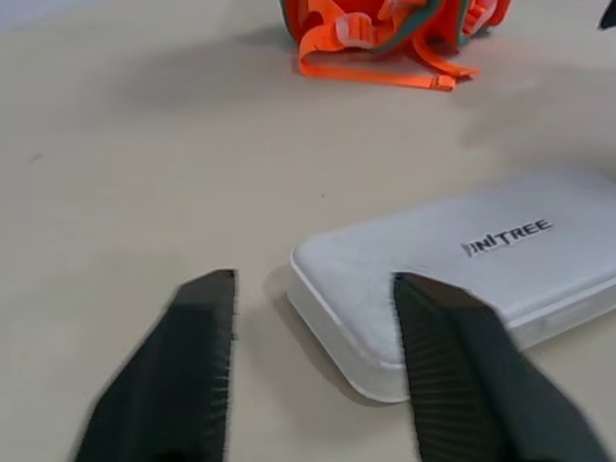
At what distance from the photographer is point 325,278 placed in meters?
0.21

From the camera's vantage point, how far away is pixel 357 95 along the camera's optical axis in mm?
425

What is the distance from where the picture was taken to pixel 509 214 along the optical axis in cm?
24.8

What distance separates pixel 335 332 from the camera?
0.661 feet

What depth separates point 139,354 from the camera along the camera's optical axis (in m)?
0.07

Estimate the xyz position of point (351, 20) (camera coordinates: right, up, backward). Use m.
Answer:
(0.034, 0.167, -0.443)

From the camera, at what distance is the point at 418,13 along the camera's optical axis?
0.43m

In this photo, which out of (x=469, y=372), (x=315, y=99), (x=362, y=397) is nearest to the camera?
(x=469, y=372)

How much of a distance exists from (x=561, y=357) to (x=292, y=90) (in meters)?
0.29

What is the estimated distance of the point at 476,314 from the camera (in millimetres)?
80

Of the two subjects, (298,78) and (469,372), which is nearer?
(469,372)

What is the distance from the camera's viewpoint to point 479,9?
45.6cm

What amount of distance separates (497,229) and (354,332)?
0.285 feet

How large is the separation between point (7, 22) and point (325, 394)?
0.51 meters

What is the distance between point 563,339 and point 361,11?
32.2 cm

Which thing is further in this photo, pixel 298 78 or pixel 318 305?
pixel 298 78

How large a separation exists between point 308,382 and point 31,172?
230 mm

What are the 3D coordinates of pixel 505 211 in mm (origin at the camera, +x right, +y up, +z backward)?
(88, 8, -249)

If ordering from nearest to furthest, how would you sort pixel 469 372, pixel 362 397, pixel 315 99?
pixel 469 372
pixel 362 397
pixel 315 99

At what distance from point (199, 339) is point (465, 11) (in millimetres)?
429

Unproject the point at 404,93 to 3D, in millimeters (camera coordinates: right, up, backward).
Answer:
(73, 104, -426)

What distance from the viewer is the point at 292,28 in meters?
0.47
